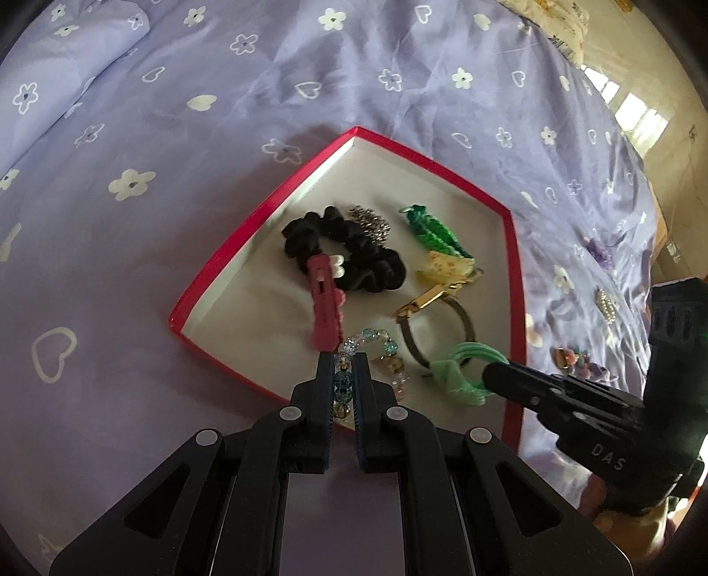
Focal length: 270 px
> Roughly how far is pixel <259, 68> from pixel <294, 247> in the actual scene? Round it. Spell it out.
thirty-two centimetres
> Depth to pixel <294, 247>, please. Round it. Spell it out.
seventeen centimetres
> How far does pixel <130, 305> sit from pixel <352, 286>? Round it. Spell it out.
fourteen centimetres
> Please verify whether the lens is less than 20 centimetres from pixel <130, 305>.
yes
> depth of pixel <352, 286>
Round it. Spell it out.
seventeen centimetres
> I'd like the distance from the camera to pixel <207, 128>. Round it. Spell it out.
twenty-two centimetres
> Farther one, pixel <160, 407> or pixel <247, 170>?
pixel <247, 170>
> What's the depth of pixel <259, 68> in this frame? Round it. Spell it out.
twenty-eight centimetres
